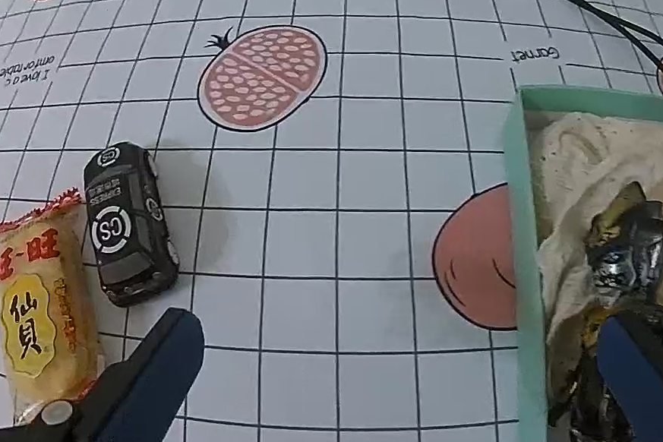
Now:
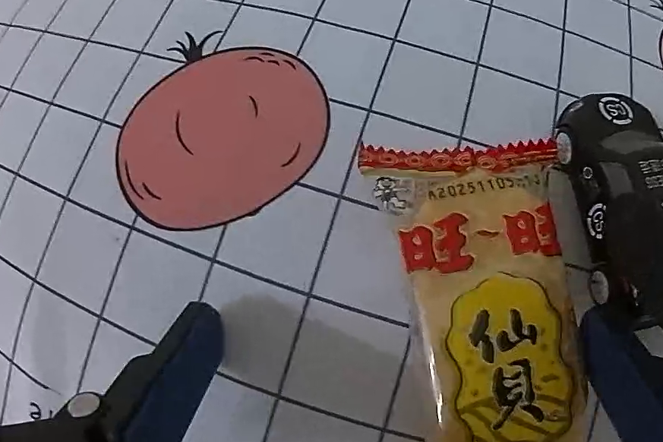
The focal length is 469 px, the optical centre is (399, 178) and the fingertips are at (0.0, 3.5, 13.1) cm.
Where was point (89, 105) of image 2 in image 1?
out of view
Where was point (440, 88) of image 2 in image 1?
[41, 173]
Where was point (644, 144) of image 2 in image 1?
[107, 171]
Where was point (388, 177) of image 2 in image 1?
out of view
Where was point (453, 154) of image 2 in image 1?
[32, 213]
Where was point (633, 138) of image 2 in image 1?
[108, 173]
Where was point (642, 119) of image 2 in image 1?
[126, 155]
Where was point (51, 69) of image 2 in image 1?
out of view
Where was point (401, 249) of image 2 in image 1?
out of view
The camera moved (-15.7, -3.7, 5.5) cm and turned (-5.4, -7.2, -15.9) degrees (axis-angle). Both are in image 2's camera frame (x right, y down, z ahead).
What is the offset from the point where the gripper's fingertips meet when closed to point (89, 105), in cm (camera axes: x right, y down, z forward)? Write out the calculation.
In image 1: out of view, so can't triangulate
Depth ~ 13.2 cm
Right of the camera ~ -10.5 cm
Down from the camera ~ -2.5 cm
From the fingertips = (right, down, depth) - fingertips = (-10.5, -2.5, 13.2) - (0.0, 3.5, 13.1) = (-10.5, -6.0, 0.1) cm
Between the fingers? no
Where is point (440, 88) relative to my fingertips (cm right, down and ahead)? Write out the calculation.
In image 1: (41, 173)
Lens distortion: too large to triangulate
Depth ~ 14.4 cm
Right of the camera = (x - centre x) * depth / focal length = (440 - 399) * 14.4 / 469 = 1.3 cm
Down from the camera = (y - centre y) * depth / focal length = (88 - 178) * 14.4 / 469 = -2.8 cm
From the fingertips = (right, down, depth) - fingertips = (1.3, -2.8, 14.4) - (0.0, 3.5, 13.1) = (1.3, -6.3, 1.3) cm
Between the fingers? no
